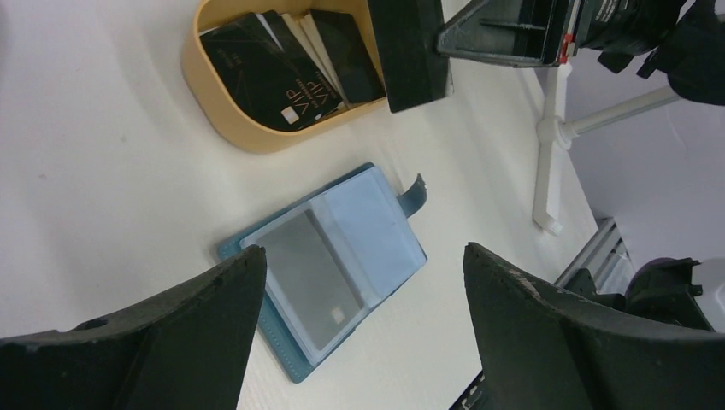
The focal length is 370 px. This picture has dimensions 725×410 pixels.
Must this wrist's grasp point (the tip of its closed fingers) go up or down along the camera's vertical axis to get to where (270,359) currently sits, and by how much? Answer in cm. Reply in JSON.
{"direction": "down", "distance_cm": 7.9}

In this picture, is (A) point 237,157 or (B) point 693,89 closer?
(A) point 237,157

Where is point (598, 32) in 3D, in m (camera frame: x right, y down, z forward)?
(0.172, -0.131, 0.274)

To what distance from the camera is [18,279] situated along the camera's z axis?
172 millimetres

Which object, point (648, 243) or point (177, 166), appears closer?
point (177, 166)

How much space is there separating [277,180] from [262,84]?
68 mm

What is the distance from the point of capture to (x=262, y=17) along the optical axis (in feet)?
0.87

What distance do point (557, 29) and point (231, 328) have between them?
0.904ft

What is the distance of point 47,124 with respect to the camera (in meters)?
0.19

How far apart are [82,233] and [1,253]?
31mm

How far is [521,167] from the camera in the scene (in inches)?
20.13

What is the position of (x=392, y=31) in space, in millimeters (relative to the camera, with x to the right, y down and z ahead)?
(16, -118, 247)

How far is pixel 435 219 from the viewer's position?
0.37m

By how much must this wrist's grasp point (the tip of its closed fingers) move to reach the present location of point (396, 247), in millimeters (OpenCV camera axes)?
(25, 16, 160)

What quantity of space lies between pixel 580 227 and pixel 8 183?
2.139ft

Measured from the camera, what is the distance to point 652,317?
1.233 feet

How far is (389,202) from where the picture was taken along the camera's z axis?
31.5cm

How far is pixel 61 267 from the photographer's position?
18.3cm

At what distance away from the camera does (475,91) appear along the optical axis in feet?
1.59

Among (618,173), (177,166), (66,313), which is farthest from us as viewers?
(618,173)

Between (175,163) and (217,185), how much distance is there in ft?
0.09

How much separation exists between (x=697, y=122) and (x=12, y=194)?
0.79 meters

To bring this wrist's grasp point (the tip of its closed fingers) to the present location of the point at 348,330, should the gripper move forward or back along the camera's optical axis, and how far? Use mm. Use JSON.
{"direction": "forward", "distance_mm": 115}

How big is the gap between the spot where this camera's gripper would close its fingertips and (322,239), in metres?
0.12

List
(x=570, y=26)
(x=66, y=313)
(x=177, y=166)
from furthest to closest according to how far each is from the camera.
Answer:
(x=570, y=26) → (x=177, y=166) → (x=66, y=313)

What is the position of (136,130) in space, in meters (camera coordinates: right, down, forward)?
(-0.139, -0.046, 0.220)

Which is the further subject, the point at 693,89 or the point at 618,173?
the point at 618,173
